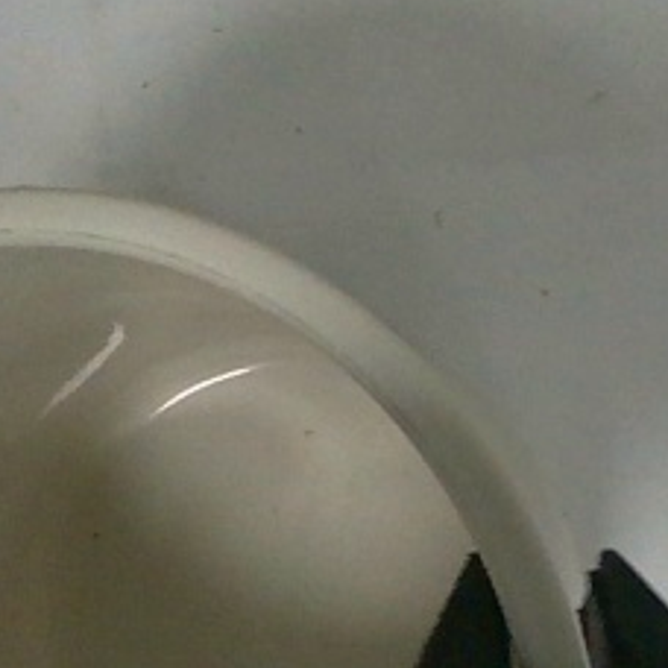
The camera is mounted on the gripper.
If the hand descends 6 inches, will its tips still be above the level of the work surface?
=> No
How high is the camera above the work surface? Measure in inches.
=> 6.9 inches
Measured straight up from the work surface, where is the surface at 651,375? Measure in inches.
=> 0.0 inches
